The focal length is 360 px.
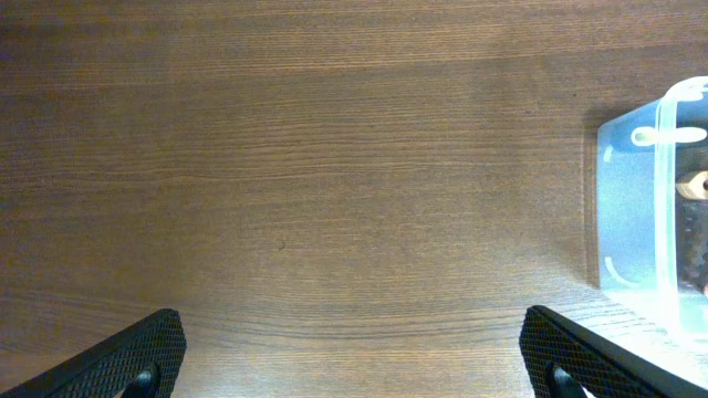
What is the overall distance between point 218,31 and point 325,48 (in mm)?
112

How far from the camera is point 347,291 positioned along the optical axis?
35.3 cm

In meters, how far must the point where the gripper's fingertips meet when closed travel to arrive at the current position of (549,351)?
0.05

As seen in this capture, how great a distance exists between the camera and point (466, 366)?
0.34 meters

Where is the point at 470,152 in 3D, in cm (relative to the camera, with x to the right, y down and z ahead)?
(11.1, -4.6, 34.6)

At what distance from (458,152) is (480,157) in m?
0.02

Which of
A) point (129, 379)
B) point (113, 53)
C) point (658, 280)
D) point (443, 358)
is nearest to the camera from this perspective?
point (129, 379)

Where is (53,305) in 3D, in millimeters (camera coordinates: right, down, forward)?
(-316, 111, 372)

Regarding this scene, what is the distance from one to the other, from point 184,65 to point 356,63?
177 millimetres

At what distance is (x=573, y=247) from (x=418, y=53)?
0.781 ft

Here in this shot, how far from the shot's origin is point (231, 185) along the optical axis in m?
0.36

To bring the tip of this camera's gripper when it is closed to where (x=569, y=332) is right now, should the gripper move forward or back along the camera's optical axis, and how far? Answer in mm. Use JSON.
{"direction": "back", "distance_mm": 19}

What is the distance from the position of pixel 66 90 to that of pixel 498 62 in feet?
1.45

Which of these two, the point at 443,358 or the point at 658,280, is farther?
the point at 443,358

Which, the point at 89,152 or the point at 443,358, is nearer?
the point at 443,358

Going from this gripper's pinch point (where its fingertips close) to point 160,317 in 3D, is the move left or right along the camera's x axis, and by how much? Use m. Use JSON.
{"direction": "left", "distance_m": 0.046}

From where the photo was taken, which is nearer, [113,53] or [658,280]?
[658,280]

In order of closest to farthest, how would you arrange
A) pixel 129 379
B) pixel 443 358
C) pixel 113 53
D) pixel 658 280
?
pixel 129 379, pixel 658 280, pixel 443 358, pixel 113 53

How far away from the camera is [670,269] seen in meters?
0.24

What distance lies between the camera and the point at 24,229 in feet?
1.23

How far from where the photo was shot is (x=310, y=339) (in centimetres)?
35.5

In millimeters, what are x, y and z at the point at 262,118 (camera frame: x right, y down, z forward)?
(-93, -81, 359)

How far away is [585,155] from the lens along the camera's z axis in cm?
33.9

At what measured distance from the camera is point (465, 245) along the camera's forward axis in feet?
1.14

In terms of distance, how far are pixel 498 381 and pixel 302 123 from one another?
31.6 centimetres

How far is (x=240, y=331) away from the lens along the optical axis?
36.0cm

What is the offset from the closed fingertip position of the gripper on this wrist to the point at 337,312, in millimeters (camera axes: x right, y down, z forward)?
(-16, 77, 258)
